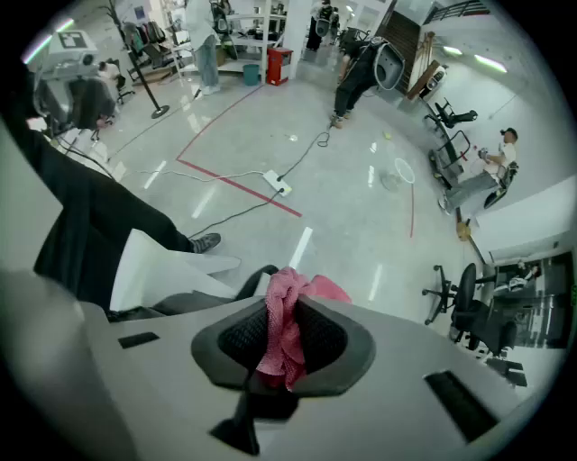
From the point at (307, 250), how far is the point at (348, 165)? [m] About 0.953 m
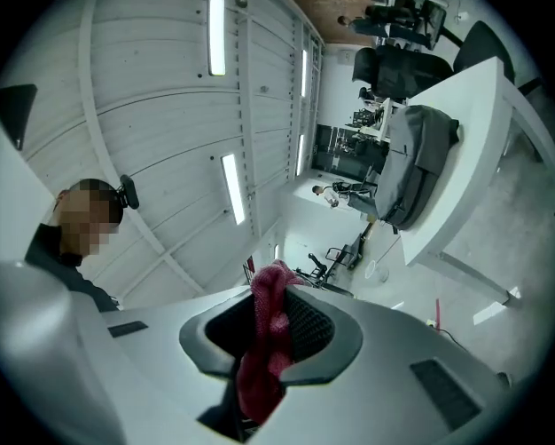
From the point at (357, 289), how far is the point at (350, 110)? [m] About 5.426 m
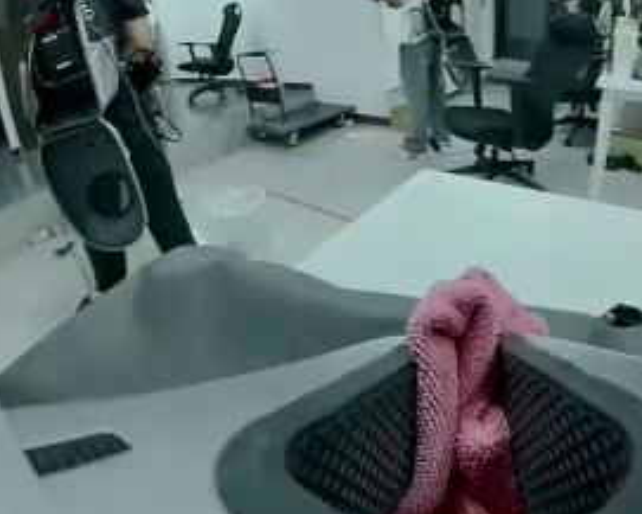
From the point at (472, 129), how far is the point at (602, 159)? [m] About 0.703 m
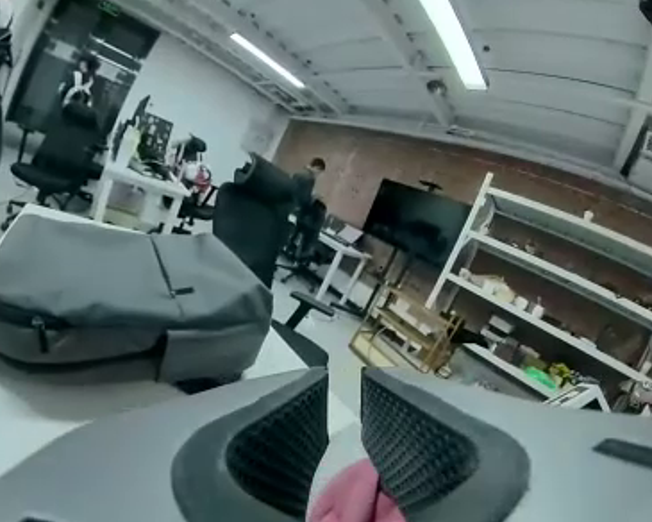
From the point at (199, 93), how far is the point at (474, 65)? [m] About 4.580 m
